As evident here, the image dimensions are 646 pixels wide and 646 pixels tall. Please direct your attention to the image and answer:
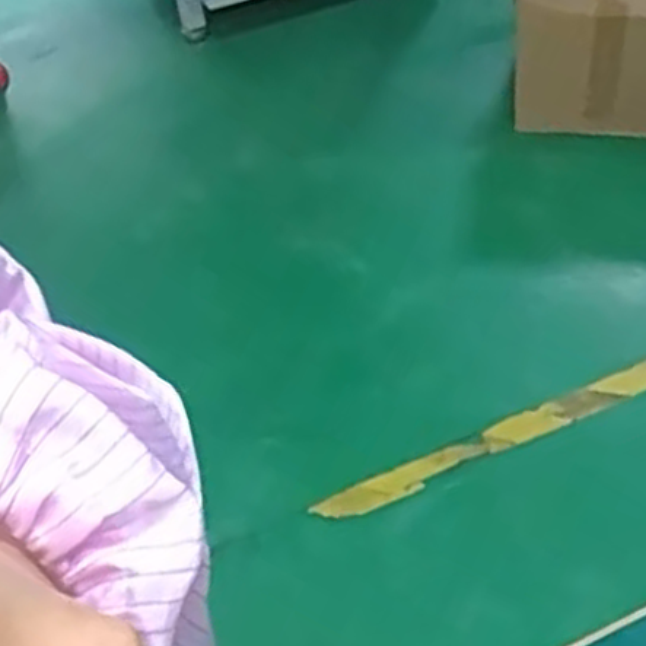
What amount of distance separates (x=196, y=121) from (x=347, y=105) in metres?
0.292

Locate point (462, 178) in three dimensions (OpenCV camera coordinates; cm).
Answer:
(22.6, -23.3, 168.0)

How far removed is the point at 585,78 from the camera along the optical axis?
5.514 ft

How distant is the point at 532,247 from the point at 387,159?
0.334 metres

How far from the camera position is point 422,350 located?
1401 millimetres

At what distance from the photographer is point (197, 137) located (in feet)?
5.786

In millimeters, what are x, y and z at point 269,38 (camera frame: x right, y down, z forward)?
(-103, -546, 2016)

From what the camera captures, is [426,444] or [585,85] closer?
[426,444]

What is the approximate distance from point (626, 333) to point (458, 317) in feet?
0.730

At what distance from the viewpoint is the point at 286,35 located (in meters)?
2.013

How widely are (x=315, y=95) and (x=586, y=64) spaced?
0.512 meters

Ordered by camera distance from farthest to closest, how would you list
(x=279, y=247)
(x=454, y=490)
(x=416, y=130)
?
(x=416, y=130) → (x=279, y=247) → (x=454, y=490)

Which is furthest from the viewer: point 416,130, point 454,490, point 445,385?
point 416,130

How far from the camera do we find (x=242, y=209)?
5.277 ft

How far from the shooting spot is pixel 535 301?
54.82 inches

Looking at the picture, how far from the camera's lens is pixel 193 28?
6.492 ft

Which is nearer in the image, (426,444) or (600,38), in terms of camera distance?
(426,444)

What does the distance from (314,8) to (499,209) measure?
0.714m

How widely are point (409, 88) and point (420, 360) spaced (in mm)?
745

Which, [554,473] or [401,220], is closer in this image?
[554,473]

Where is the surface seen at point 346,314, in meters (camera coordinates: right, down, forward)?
(0.033, -0.012, 1.452)

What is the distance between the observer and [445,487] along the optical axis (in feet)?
4.041

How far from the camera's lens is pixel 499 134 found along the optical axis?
5.779 feet
